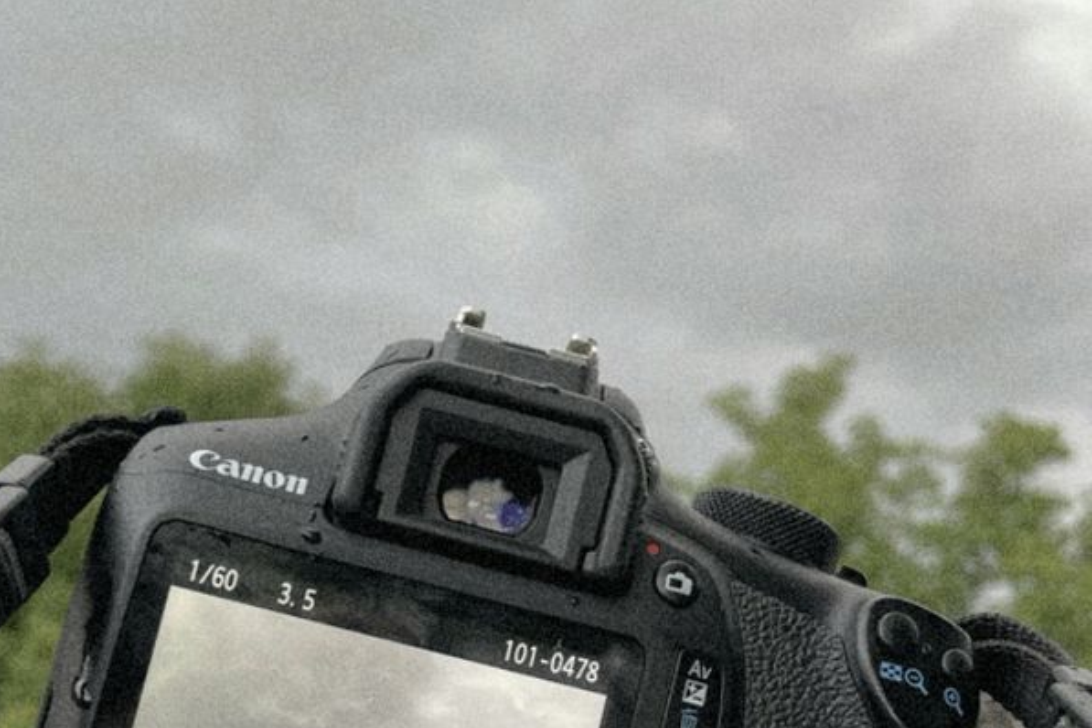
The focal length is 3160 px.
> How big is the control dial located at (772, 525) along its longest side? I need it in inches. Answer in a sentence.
Judging from the image, the control dial located at (772, 525) is about 0.9in long.
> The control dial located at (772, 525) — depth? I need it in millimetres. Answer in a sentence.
Seen from the camera, the control dial located at (772, 525) lies at a depth of 462mm.
